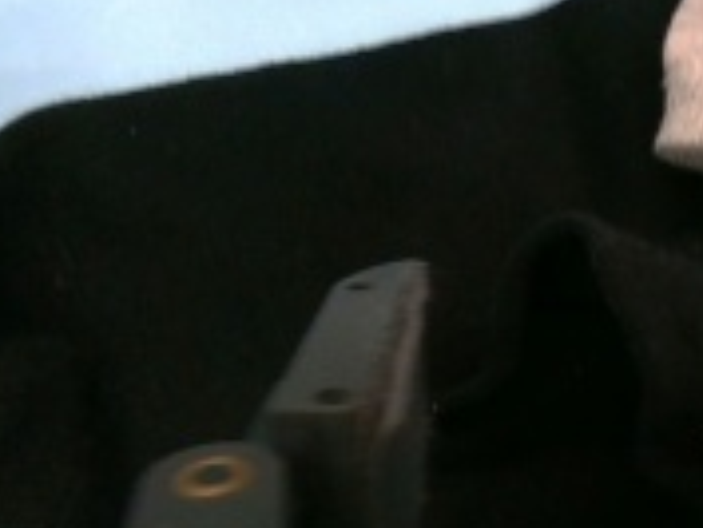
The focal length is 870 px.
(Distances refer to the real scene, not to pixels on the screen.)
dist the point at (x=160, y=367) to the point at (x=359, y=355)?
roughly 7.6 cm
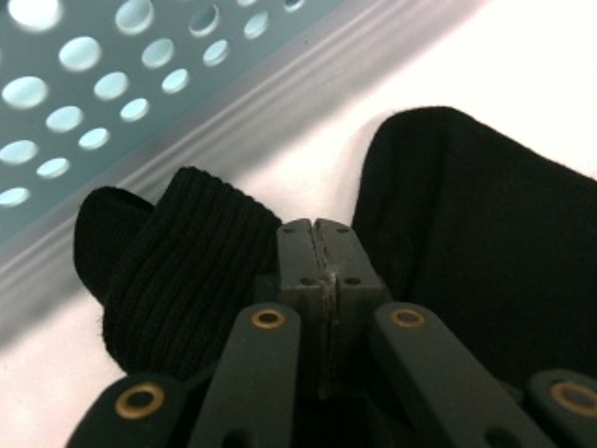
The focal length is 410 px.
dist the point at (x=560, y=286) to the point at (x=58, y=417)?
roughly 15.3 cm
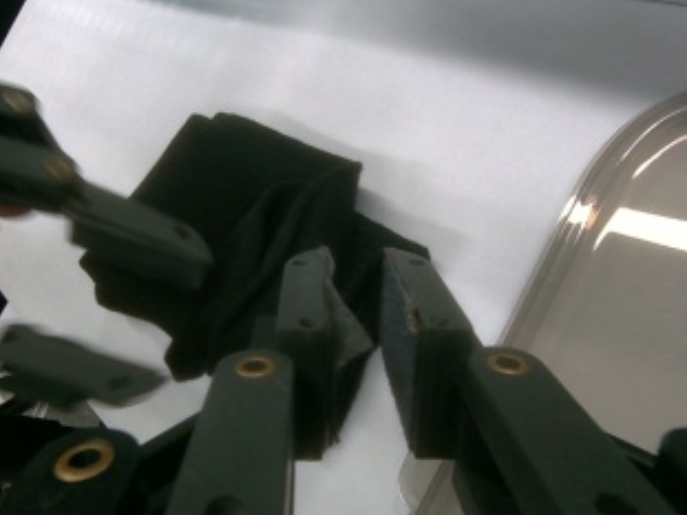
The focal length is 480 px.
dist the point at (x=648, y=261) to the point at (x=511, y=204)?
roughly 3.9 cm
